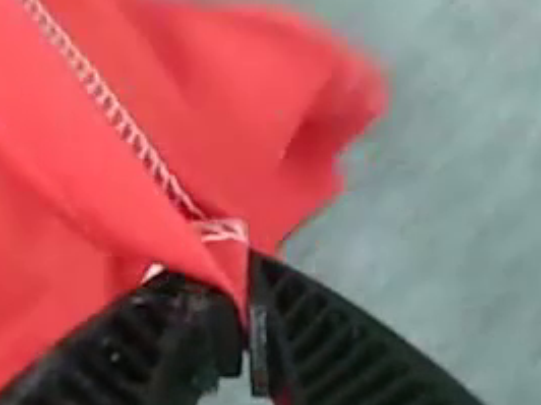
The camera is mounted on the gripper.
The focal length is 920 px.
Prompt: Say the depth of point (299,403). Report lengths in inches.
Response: 4.0 in.

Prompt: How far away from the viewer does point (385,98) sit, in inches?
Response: 11.6 in.

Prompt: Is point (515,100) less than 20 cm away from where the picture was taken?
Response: No.

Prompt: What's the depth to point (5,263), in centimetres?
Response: 24.2 cm.

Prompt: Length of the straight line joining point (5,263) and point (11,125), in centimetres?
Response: 10.4 cm.

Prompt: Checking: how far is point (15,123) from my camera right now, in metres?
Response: 0.146 m.

